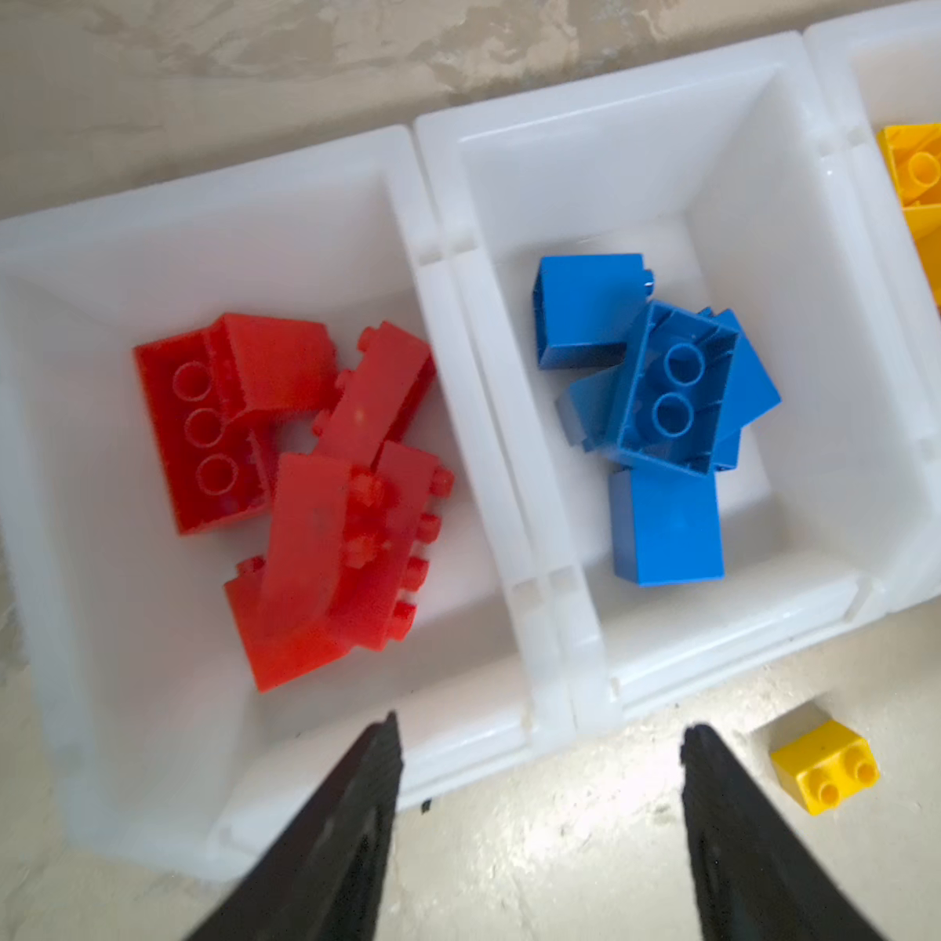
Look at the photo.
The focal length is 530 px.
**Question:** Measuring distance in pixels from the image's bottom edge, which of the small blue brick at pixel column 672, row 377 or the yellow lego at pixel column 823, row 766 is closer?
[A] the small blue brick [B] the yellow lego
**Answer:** [B]

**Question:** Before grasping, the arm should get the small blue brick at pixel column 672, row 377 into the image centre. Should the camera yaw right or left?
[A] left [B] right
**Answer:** [B]

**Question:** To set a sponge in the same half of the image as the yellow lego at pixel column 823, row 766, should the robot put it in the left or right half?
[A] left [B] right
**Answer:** [B]

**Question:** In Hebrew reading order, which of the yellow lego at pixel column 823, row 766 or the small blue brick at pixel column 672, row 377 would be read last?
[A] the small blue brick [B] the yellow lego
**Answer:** [A]

